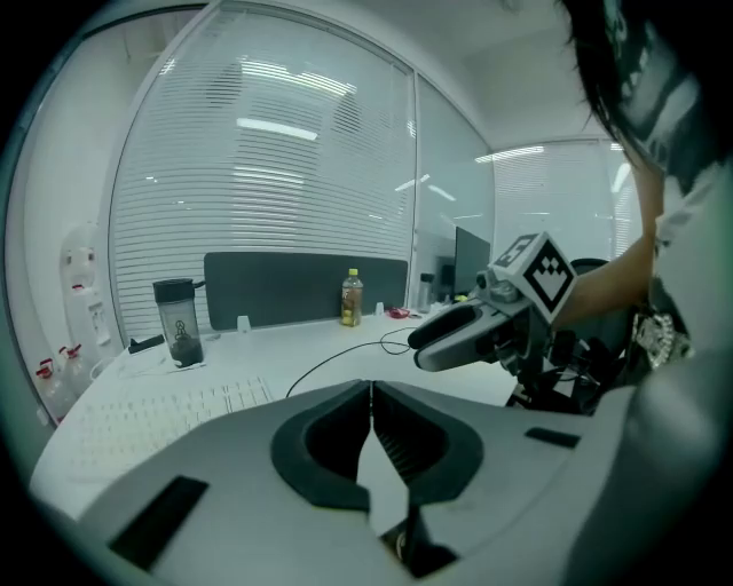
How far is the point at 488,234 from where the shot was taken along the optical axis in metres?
1.454

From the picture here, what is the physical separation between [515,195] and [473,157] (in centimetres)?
60.5

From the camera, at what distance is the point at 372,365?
0.396 m

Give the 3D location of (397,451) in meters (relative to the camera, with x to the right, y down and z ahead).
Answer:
(0.017, 0.091, 0.077)

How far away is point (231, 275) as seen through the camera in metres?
0.440

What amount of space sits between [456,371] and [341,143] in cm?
89.5

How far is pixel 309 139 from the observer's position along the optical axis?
504 mm

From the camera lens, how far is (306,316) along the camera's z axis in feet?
1.978

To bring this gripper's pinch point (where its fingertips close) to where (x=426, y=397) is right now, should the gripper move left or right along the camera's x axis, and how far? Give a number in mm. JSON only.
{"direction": "right", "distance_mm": 22}

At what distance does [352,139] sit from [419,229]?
553 mm

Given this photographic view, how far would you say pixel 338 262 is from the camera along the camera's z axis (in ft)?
2.078

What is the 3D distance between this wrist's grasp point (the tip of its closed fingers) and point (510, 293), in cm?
14.4

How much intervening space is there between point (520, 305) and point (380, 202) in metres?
0.739

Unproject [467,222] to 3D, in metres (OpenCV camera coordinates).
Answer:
(0.774, -0.554, 1.183)

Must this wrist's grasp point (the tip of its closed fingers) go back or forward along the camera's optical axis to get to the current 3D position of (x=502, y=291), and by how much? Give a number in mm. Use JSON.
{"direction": "forward", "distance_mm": 40}

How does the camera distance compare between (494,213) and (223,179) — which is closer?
(223,179)

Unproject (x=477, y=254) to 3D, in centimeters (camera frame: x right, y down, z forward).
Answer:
(73.1, -26.2, 103.8)

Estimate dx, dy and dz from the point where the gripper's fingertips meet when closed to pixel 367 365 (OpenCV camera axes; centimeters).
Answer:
(-1.1, 12.0, 28.4)

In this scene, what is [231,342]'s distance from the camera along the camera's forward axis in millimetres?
411

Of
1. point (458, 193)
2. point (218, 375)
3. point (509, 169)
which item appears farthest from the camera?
point (509, 169)

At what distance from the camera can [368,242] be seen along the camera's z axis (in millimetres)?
728

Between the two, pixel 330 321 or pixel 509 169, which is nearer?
pixel 330 321

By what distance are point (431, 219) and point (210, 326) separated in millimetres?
1136

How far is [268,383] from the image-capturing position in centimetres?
29.1

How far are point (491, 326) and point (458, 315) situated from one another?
0.240 feet

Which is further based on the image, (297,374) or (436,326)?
(297,374)

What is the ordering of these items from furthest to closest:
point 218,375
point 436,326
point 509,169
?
point 509,169 → point 218,375 → point 436,326
